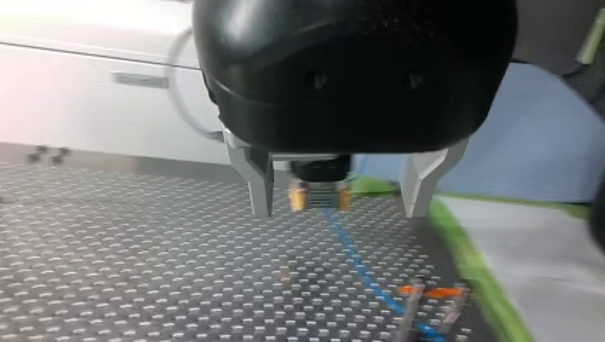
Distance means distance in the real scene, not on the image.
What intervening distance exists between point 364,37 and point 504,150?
886 mm

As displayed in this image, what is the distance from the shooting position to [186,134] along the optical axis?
1125 mm

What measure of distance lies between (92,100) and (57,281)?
2.505 ft

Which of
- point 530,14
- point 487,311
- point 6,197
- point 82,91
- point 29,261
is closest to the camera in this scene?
point 29,261

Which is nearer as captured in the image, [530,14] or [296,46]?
[296,46]

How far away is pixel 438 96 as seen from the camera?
82mm

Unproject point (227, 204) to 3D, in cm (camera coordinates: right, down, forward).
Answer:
(-10.6, 2.7, 57.8)

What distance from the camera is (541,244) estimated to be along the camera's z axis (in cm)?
63.7

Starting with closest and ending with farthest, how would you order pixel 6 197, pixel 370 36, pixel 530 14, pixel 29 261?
pixel 370 36 → pixel 29 261 → pixel 6 197 → pixel 530 14

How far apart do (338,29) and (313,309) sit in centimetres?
38.9

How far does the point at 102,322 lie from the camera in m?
0.374

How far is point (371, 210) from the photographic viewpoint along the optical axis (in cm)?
63.0

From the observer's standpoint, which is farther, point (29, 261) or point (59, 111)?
point (59, 111)

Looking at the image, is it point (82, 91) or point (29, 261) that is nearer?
point (29, 261)

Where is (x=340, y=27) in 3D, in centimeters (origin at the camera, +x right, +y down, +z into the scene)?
(0.5, -2.6, 7.1)

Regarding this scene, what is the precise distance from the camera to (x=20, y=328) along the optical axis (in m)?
0.354

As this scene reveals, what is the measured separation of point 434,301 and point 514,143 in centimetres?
54.3

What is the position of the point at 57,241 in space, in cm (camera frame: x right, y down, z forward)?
(-26.2, 6.0, 45.7)

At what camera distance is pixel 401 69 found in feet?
0.254

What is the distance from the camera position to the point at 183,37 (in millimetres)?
1023

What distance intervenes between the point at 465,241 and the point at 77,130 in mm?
951

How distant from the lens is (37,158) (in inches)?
23.63

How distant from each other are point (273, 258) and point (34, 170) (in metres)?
0.345
